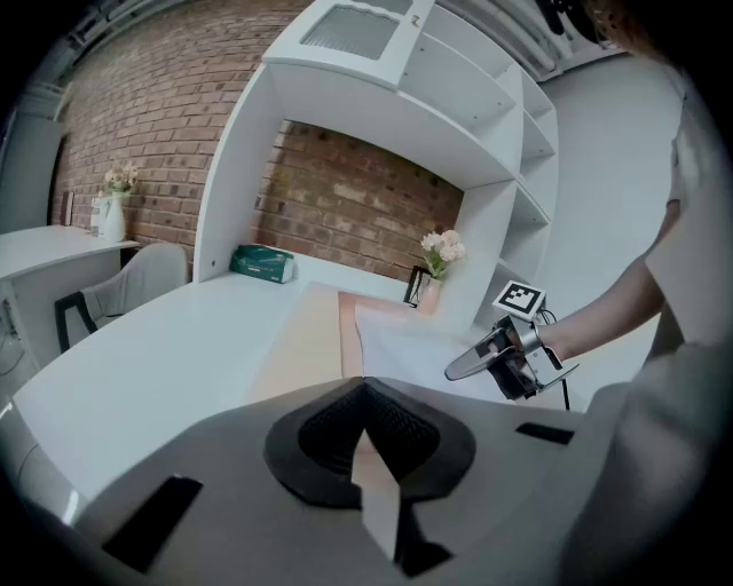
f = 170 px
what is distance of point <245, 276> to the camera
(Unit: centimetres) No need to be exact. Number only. 40
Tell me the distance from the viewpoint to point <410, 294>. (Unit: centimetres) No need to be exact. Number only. 63
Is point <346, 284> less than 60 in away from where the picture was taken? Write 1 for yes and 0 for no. 1
